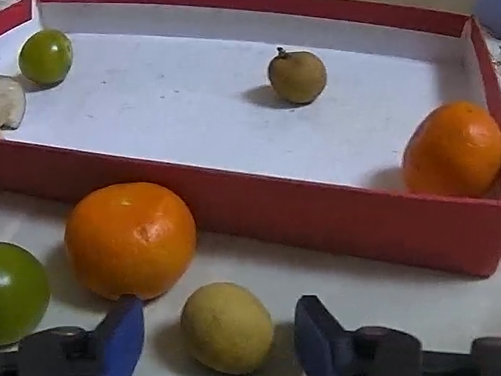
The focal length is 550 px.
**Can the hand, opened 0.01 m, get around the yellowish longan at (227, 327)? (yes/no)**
No

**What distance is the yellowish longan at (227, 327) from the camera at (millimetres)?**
143

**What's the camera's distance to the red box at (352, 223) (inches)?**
7.2

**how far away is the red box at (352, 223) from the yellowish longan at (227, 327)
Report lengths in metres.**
0.063

